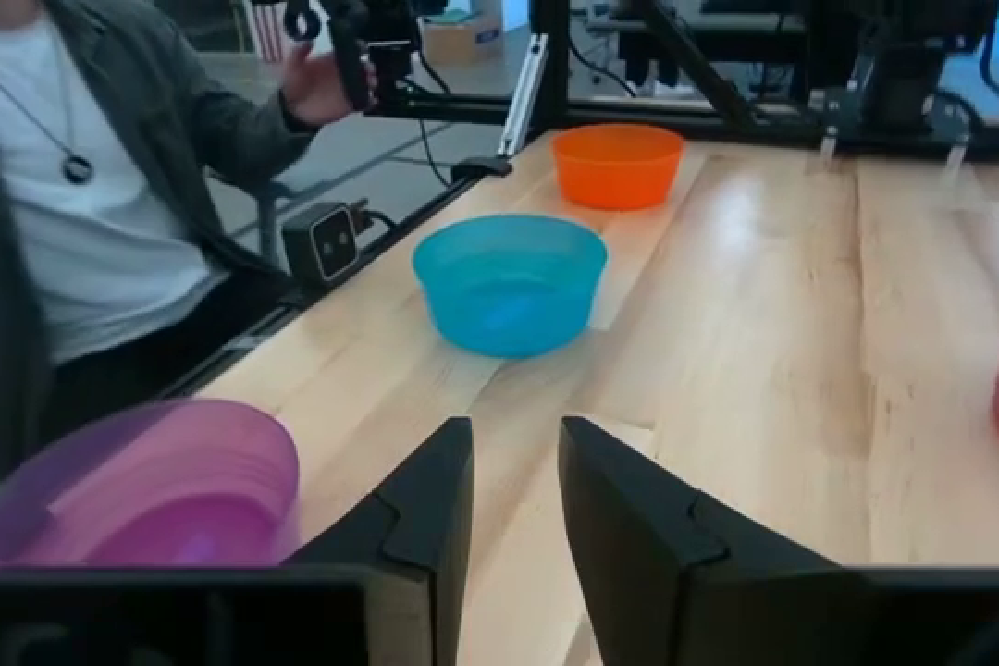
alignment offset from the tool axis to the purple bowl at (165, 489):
0.15 m left, 0.10 m down
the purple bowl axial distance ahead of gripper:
0.13 m
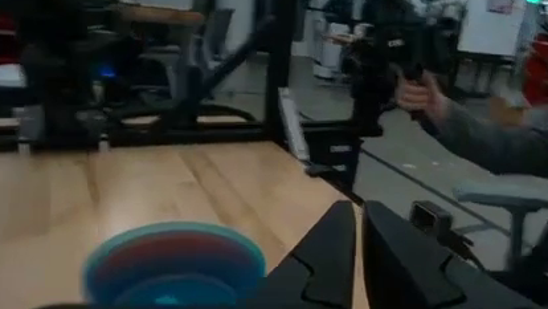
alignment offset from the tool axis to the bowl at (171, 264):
0.13 m left, 0.14 m down
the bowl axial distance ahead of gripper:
0.18 m
